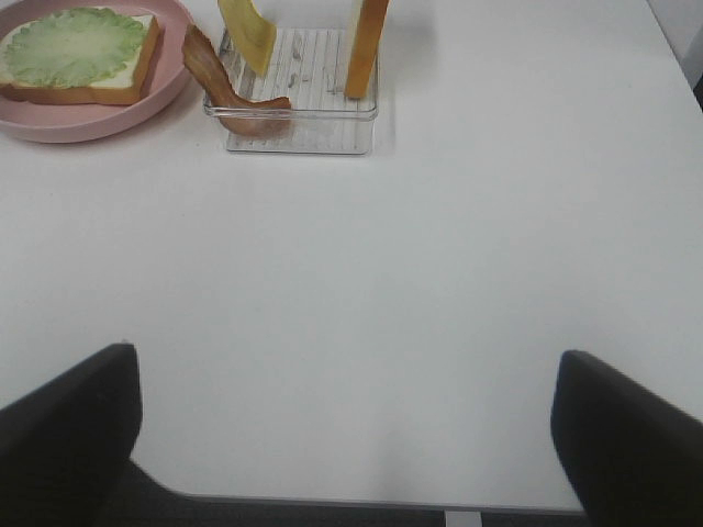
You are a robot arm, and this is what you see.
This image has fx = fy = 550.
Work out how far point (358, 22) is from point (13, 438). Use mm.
398 millimetres
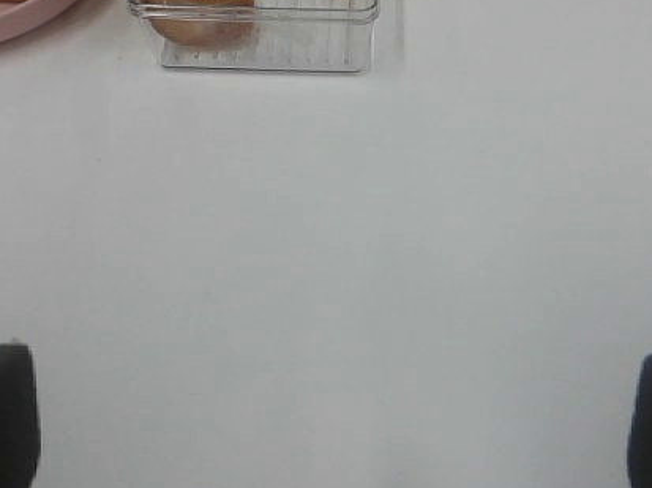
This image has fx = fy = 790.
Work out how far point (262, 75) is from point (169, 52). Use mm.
54 millimetres
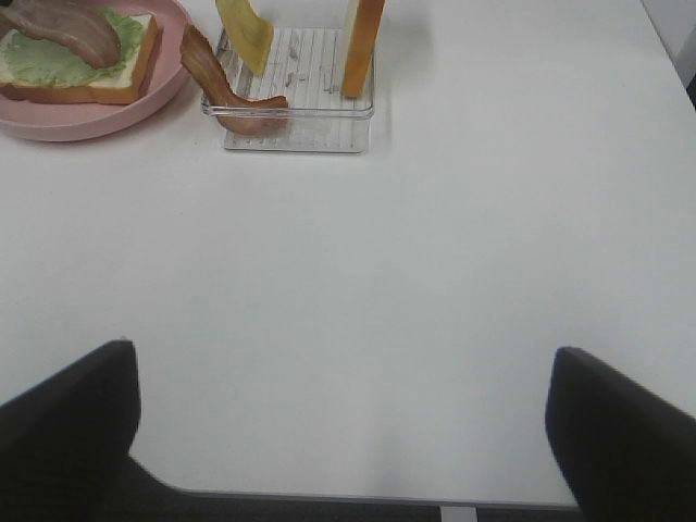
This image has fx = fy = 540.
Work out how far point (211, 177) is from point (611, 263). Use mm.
305 millimetres
